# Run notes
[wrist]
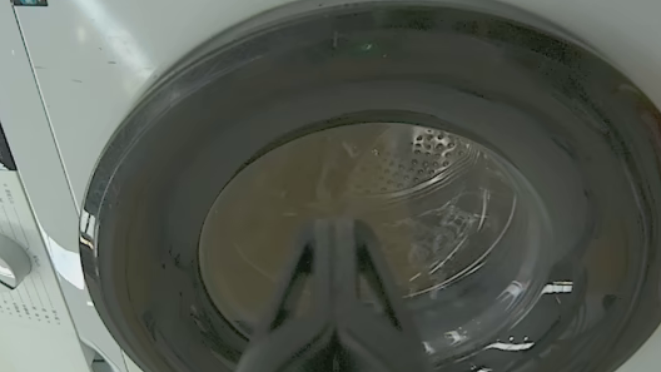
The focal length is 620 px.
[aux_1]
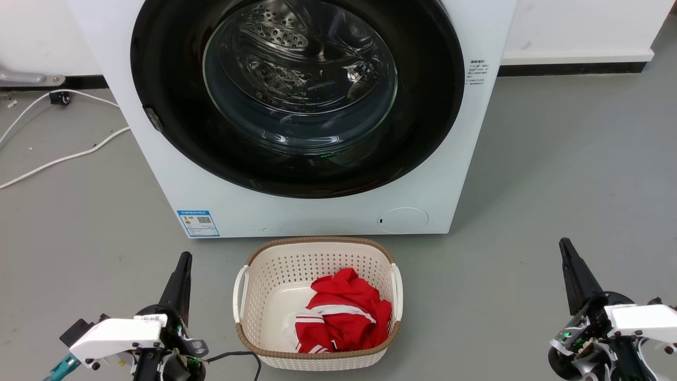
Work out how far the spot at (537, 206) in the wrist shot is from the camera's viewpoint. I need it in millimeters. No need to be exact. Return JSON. {"answer_mm": 509}
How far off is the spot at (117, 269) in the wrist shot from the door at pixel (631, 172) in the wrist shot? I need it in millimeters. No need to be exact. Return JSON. {"answer_mm": 397}
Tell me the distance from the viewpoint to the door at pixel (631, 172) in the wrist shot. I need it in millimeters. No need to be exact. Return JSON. {"answer_mm": 443}
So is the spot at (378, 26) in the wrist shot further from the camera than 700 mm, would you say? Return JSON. {"answer": false}
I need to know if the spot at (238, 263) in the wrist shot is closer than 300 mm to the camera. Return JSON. {"answer": false}
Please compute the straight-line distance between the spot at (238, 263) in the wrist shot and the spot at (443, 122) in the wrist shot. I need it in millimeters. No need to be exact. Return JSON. {"answer_mm": 238}
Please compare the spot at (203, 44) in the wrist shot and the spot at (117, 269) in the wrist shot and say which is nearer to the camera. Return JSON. {"answer": "spot at (203, 44) in the wrist shot"}
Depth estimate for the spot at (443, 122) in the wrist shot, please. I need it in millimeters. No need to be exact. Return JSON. {"answer_mm": 443}
